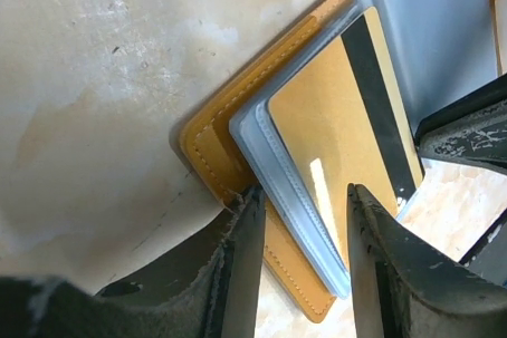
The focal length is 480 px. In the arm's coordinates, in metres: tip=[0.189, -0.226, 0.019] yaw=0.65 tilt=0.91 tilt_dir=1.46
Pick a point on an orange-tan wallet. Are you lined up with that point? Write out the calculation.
Orange-tan wallet: pixel (207, 144)
Where the gripper would land if it went straight down: (294, 192)
Gap right in the image: about -0.026 m
Gap up in the image: about 0.020 m
Image right, in the arm's axes = (cos(yaw), sin(yaw)) = (cos(0.65), sin(0.65)) = (0.796, 0.605)
Image up, in the arm's axes = (-sin(yaw), cos(yaw)) = (-0.605, 0.796)
Move = gap right * image right + gap up * image up = -0.026 * (0.796, 0.605) + 0.020 * (-0.605, 0.796) = (-0.033, 0.000) m
New position = tip + move = (0.189, -0.226) + (-0.033, 0.000) = (0.156, -0.226) m
Length of the move = sqrt((-0.033)^2 + 0.000^2) = 0.033 m
Lined up (within 0.02 m)? 0.033 >= 0.02, so no
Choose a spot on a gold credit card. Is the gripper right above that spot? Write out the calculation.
Gold credit card: pixel (335, 108)
Where the gripper would land if it went straight down: (294, 192)
Gap right in the image: about 0.017 m
Gap up in the image: about 0.025 m
Image right, in the arm's axes = (cos(yaw), sin(yaw)) = (cos(0.65), sin(0.65)) = (0.796, 0.605)
Image up, in the arm's axes = (-sin(yaw), cos(yaw)) = (-0.605, 0.796)
Move = gap right * image right + gap up * image up = 0.017 * (0.796, 0.605) + 0.025 * (-0.605, 0.796) = (-0.002, 0.030) m
New position = tip + move = (0.189, -0.226) + (-0.002, 0.030) = (0.187, -0.196) m
Length of the move = sqrt((-0.002)^2 + 0.030^2) = 0.030 m
Lined up (within 0.02 m)? 0.030 >= 0.02, so no
